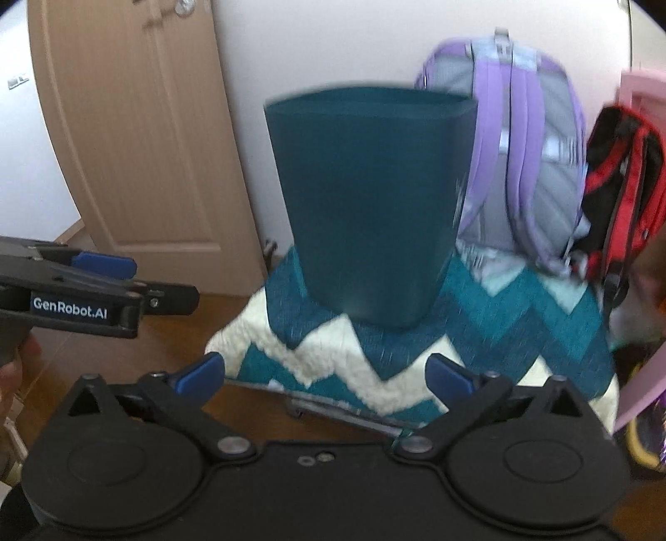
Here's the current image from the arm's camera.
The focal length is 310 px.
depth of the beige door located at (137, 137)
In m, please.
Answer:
0.681 metres
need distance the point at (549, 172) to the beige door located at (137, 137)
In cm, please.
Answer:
98.6 centimetres
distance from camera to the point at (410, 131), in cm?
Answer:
22.3 centimetres
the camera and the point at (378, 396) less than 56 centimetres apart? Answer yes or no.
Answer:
yes
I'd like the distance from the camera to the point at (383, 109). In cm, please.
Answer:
21.8 centimetres
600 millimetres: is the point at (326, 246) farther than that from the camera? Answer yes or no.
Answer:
no
